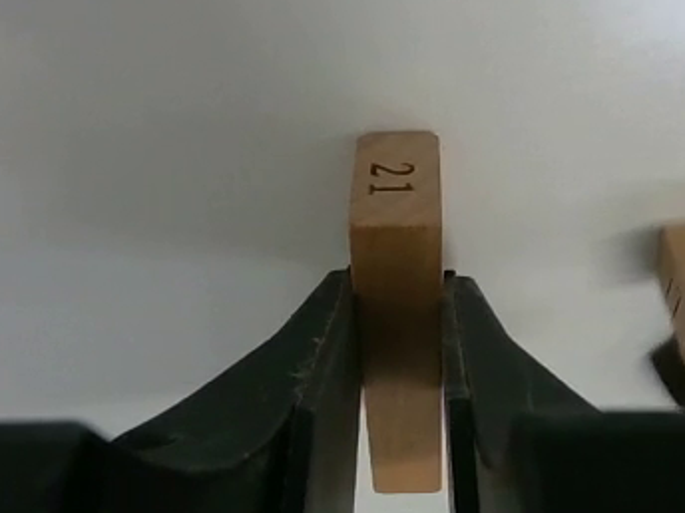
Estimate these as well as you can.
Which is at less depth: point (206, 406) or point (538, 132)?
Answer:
Between point (206, 406) and point (538, 132), the one more in the foreground is point (206, 406).
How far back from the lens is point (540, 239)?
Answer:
The image puts point (540, 239) at a depth of 5.9 in.
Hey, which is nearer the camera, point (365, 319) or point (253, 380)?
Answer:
Of point (365, 319) and point (253, 380), nearest the camera position is point (253, 380).
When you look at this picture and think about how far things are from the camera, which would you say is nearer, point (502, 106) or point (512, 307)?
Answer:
Between point (502, 106) and point (512, 307), the one that comes first in depth is point (502, 106).
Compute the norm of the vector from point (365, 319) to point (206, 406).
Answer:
A string stretched from point (365, 319) to point (206, 406) would measure 1.9 in.
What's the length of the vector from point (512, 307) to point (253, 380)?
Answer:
As the crow flies, point (512, 307) to point (253, 380) is 3.2 in.
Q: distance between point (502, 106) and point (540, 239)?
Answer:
Straight-line distance, point (502, 106) to point (540, 239): 1.2 in.
